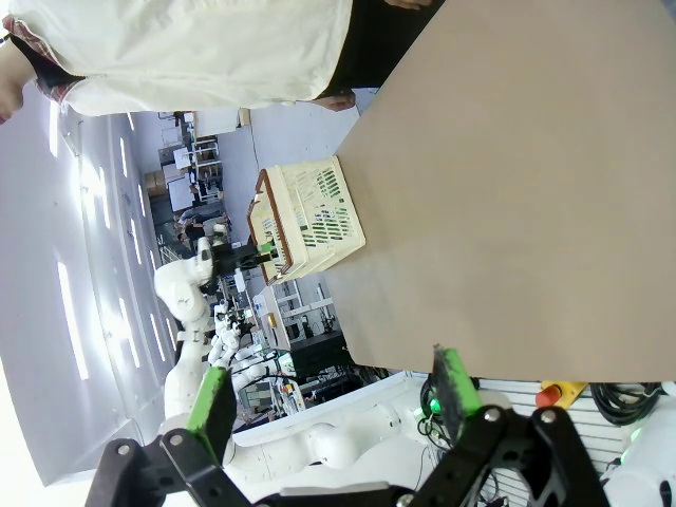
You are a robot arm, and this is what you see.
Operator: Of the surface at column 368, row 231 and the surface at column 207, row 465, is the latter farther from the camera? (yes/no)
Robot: No.
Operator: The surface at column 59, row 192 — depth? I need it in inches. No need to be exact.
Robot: About 121 in.
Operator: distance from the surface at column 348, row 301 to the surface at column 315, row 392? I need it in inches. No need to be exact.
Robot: About 108 in.
